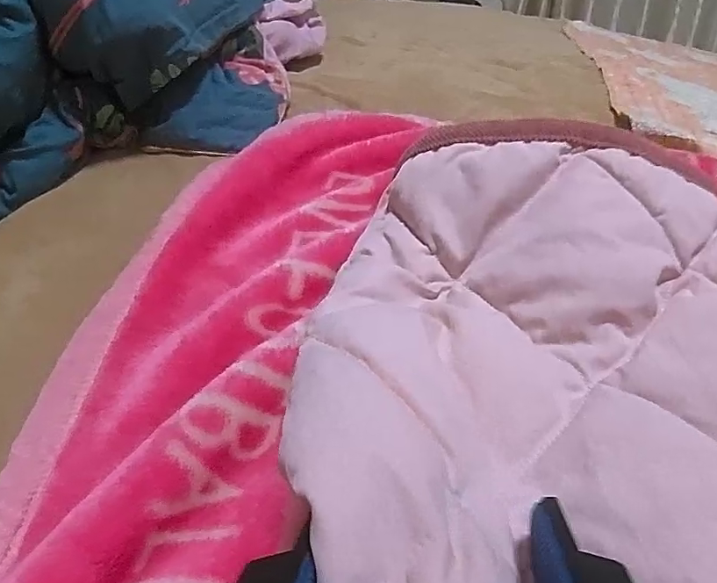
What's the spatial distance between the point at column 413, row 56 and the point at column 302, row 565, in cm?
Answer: 86.6
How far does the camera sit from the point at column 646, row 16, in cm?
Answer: 200.0
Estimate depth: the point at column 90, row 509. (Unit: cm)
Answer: 19.9
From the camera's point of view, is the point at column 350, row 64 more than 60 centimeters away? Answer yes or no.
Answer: yes
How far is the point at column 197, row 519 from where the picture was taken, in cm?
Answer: 21.1
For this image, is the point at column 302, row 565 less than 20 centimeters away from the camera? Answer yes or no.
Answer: yes
